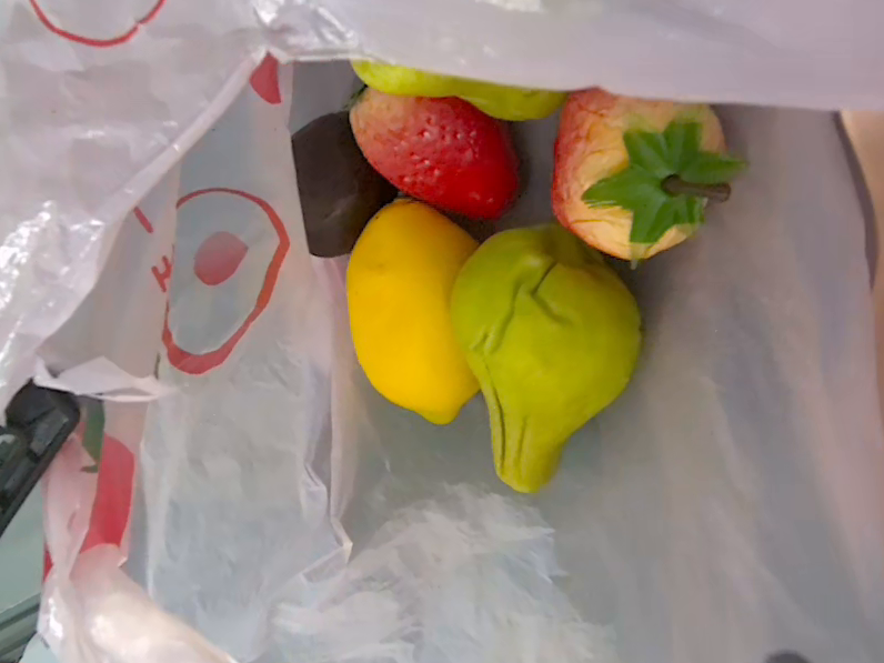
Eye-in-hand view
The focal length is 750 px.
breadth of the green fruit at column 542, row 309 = 5.7 centimetres
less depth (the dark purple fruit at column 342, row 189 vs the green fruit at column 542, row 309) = the green fruit
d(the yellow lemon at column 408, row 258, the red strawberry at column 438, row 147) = 4.0 centimetres
